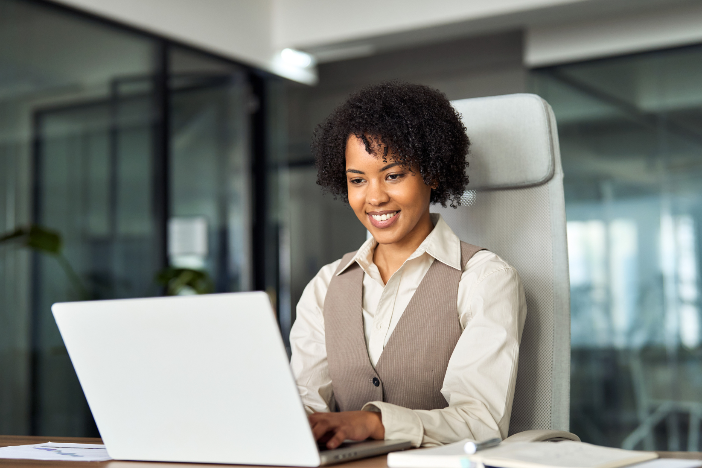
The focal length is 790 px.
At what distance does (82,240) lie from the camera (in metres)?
3.39

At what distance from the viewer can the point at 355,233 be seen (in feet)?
15.3

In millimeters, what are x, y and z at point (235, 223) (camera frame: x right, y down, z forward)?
(-641, -58, 4381)

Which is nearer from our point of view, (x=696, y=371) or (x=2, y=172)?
(x=2, y=172)

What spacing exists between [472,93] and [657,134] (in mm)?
1057

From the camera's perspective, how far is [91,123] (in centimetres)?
344

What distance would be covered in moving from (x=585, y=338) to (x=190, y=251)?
204cm

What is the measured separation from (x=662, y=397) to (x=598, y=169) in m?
1.14

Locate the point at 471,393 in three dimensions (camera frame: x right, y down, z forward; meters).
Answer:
(0.20, 0.26, 1.30)

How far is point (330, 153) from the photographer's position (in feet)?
5.59

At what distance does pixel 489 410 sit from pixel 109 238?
261 cm

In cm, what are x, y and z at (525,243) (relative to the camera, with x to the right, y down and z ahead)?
(36, 2, 163)

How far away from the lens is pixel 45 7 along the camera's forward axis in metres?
3.24

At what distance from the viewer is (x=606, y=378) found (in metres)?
3.89

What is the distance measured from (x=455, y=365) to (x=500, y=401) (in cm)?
10

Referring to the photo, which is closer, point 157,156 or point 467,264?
point 467,264

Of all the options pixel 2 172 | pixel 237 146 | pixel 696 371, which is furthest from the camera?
pixel 237 146

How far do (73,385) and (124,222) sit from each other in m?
0.75

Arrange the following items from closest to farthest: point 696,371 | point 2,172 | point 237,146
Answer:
1. point 2,172
2. point 696,371
3. point 237,146

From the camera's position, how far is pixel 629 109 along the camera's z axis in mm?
3847

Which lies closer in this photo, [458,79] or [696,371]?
[696,371]

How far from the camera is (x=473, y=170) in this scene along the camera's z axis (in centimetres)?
171

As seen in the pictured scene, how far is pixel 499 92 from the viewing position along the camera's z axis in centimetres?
432
